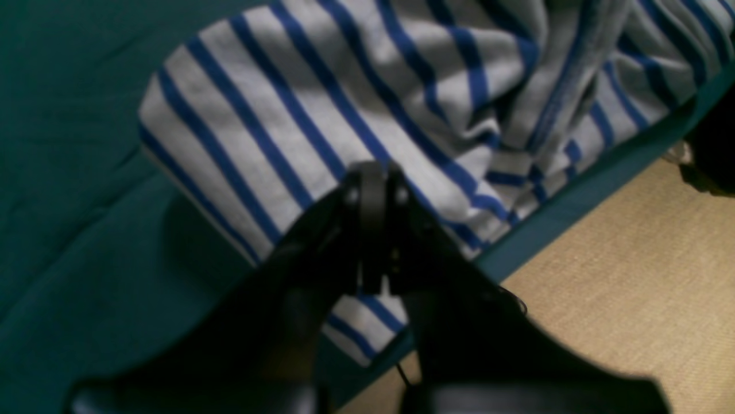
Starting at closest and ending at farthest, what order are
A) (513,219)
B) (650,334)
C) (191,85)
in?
(191,85)
(513,219)
(650,334)

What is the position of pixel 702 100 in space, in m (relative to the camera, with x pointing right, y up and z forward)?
(0.159, 0.053, 0.147)

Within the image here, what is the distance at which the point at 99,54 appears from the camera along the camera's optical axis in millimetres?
165

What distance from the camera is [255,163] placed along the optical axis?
0.408ft

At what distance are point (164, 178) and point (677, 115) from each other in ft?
0.86

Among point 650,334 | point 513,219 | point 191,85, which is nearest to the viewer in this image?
point 191,85

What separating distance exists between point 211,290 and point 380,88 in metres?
0.14

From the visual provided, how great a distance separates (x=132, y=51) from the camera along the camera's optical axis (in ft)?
0.54

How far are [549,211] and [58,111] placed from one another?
0.882ft

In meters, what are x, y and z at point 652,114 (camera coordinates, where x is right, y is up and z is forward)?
(0.126, 0.043, 0.139)

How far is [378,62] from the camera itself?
0.13 m

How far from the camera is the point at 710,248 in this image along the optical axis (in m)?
0.88

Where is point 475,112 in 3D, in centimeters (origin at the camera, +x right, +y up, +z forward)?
(4.6, 4.4, 13.9)

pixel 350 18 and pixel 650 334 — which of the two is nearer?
pixel 350 18

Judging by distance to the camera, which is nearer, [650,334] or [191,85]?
[191,85]

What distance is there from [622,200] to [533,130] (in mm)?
982

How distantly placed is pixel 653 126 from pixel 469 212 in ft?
0.33

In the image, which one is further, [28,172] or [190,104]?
[28,172]

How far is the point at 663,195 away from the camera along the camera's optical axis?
876 millimetres

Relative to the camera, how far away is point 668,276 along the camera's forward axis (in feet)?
2.92

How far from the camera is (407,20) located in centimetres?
12.9

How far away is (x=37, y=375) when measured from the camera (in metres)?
0.18

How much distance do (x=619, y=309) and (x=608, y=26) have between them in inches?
41.77
